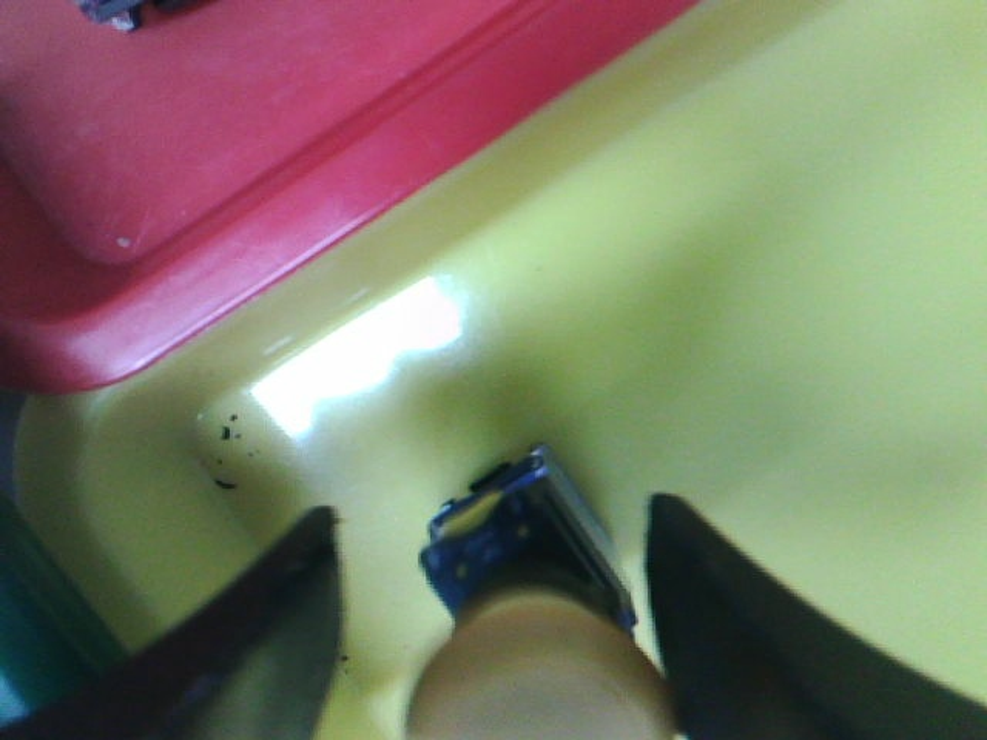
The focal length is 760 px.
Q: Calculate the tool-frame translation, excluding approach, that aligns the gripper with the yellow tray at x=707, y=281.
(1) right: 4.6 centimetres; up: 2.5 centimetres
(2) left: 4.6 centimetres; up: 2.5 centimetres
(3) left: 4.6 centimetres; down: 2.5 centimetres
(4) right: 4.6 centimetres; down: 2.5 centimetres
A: 1
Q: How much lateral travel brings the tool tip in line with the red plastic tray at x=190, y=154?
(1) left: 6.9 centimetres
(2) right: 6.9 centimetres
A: 1
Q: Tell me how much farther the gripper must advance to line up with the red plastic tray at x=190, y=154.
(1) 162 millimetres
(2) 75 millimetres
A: 2
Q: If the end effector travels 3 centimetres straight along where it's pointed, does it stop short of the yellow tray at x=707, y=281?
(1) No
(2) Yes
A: 2
